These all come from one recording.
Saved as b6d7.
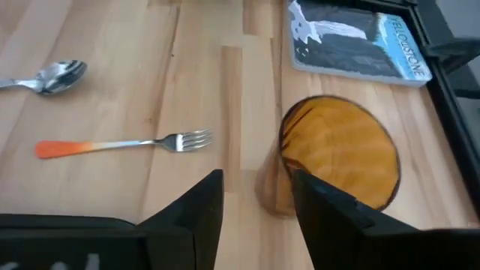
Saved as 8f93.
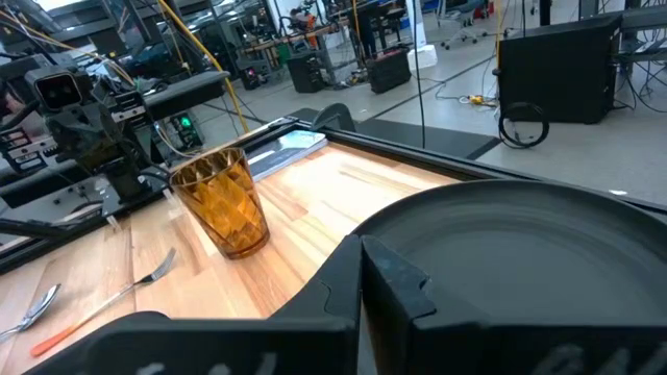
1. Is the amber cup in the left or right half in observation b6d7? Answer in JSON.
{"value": "right"}
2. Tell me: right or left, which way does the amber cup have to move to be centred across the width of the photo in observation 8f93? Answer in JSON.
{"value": "right"}
